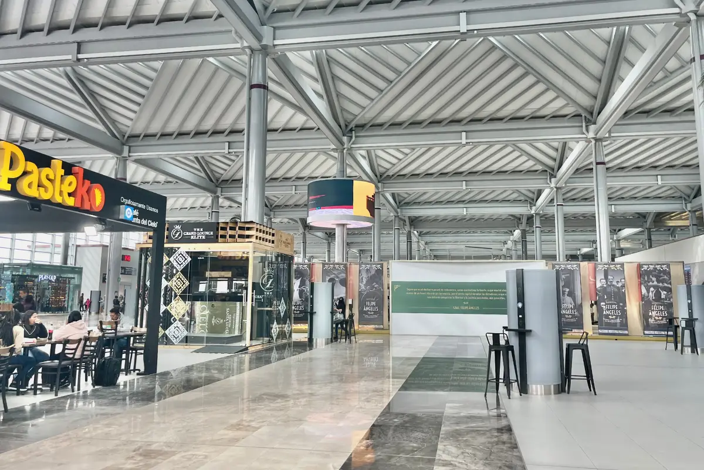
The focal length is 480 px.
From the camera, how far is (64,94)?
59.6 feet

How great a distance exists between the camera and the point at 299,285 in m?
18.2

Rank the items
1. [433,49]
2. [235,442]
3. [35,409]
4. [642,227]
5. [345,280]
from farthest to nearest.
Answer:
[642,227]
[345,280]
[433,49]
[35,409]
[235,442]

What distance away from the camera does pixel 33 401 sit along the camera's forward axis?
19.7 ft

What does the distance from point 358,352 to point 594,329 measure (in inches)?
356

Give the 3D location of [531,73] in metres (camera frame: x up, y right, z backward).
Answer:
(5.11, 5.68, -15.30)

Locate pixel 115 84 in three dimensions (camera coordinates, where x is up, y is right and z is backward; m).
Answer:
(5.37, -8.47, -17.36)

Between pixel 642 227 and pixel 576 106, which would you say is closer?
pixel 576 106

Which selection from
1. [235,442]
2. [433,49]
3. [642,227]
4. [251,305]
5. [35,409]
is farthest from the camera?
[642,227]

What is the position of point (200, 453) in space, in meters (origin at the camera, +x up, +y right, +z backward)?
(-1.84, -1.27, -4.07)

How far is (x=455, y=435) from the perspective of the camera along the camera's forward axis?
4.68m

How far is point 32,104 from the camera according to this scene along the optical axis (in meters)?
15.9

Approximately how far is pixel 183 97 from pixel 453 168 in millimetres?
13263

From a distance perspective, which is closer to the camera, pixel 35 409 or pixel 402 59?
pixel 35 409

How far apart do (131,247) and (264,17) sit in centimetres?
3126

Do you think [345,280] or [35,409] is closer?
[35,409]

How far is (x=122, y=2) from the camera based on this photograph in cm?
1272

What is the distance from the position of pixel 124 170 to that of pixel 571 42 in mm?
17630

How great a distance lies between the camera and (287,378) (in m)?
7.84

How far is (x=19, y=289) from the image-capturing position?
17.4 metres

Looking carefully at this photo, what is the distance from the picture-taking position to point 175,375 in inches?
313

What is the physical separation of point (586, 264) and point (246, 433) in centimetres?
1467

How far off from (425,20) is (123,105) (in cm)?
1263
